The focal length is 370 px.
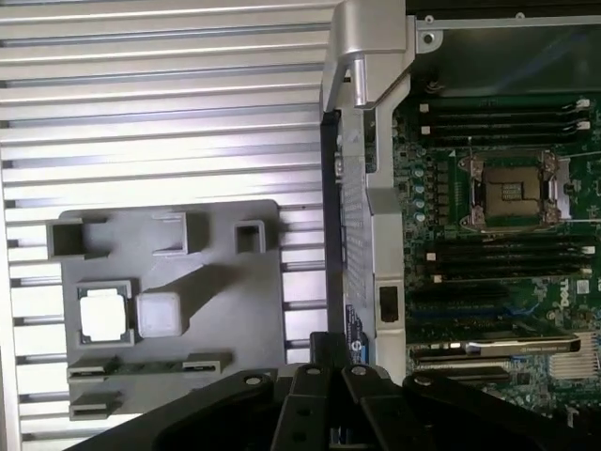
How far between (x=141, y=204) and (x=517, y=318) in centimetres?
37.1

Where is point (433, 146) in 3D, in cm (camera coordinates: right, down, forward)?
(12.7, -7.9, 35.0)

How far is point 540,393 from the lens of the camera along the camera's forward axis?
359 millimetres

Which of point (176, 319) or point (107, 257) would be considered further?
point (107, 257)

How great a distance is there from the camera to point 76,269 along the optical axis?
1.185ft

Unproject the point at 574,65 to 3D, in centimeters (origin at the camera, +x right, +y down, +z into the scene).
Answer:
(21.2, -12.7, 28.3)

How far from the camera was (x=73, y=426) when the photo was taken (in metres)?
0.370

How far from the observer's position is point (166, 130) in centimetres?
36.5

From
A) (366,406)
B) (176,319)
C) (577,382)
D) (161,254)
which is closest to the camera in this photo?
(366,406)

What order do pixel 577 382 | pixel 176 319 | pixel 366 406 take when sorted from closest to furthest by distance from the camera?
1. pixel 366 406
2. pixel 176 319
3. pixel 577 382

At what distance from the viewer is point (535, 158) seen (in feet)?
1.149

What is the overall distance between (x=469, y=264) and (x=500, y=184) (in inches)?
3.22

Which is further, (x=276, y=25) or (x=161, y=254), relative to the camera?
(x=276, y=25)

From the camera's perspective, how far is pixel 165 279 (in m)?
0.363

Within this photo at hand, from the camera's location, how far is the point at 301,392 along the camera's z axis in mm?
95

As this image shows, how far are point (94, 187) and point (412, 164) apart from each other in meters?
0.314

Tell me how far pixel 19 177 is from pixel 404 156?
381 millimetres

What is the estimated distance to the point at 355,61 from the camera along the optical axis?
206mm

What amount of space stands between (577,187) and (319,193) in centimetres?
25.0

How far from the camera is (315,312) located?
1.222ft

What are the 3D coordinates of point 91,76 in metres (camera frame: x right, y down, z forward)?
(-0.207, -0.152, 0.364)

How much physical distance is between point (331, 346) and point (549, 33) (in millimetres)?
221

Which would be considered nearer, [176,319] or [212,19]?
[176,319]
